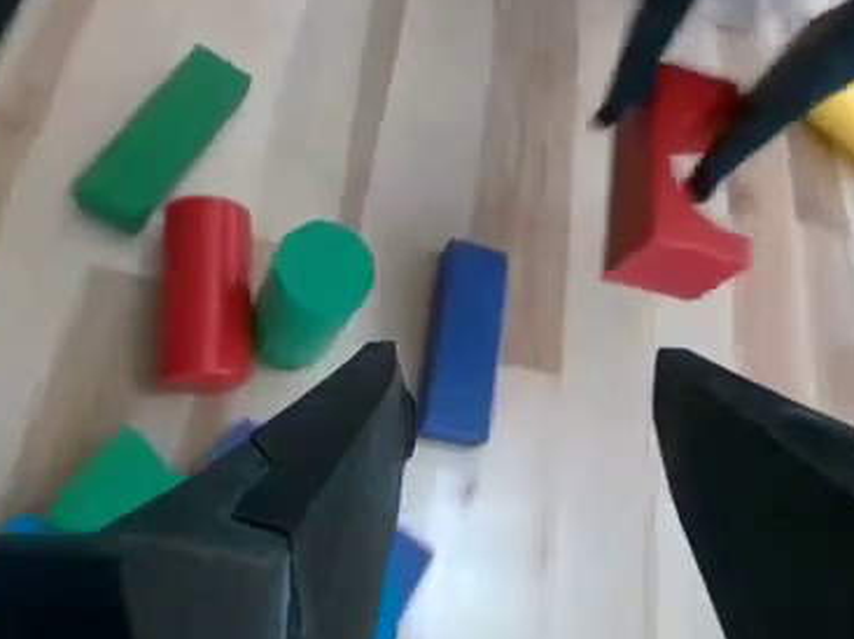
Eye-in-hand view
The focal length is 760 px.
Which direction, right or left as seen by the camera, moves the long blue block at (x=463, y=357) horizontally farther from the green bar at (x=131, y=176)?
right
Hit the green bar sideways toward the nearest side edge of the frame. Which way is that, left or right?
left
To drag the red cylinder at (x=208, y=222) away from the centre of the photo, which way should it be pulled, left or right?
left
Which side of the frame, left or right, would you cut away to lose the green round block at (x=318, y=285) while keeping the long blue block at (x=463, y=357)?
left
